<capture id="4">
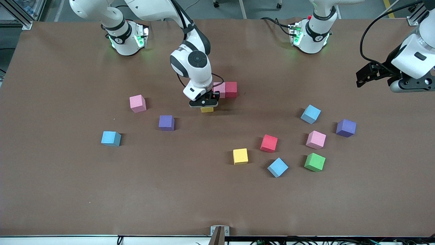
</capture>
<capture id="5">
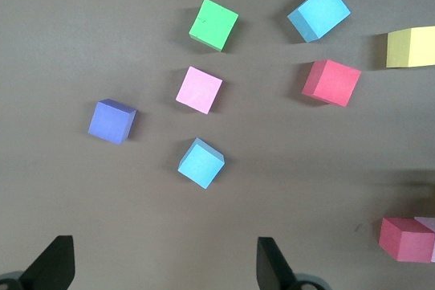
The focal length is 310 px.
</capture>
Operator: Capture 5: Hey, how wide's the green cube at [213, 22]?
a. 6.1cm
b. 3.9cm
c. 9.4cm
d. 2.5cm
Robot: a.
